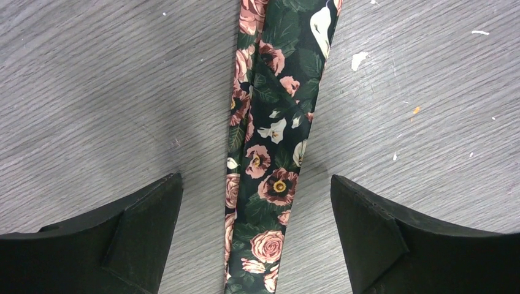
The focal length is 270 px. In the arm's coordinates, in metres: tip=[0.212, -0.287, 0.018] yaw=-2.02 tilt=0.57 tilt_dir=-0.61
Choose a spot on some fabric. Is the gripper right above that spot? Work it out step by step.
Fabric: pixel (287, 27)
Where the gripper would land: (255, 180)
Error right in the image ≈ 0.013 m
Error up in the image ≈ 0.079 m
Image right, in the arm's axes = (cos(yaw), sin(yaw)) = (cos(-2.02), sin(-2.02)) = (-0.434, -0.901)
Image up, in the arm's axes = (-sin(yaw), cos(yaw)) = (0.901, -0.434)
Move = error right × image right + error up × image up = 0.013 × (-0.434, -0.901) + 0.079 × (0.901, -0.434) = (0.066, -0.046) m
Goal = tip + move = (0.212, -0.287) + (0.066, -0.046) = (0.278, -0.333) m
Length of the move = √(0.066² + (-0.046)²) = 0.080 m
Lined up (within 0.02 m)? 0.080 ≥ 0.02, so no
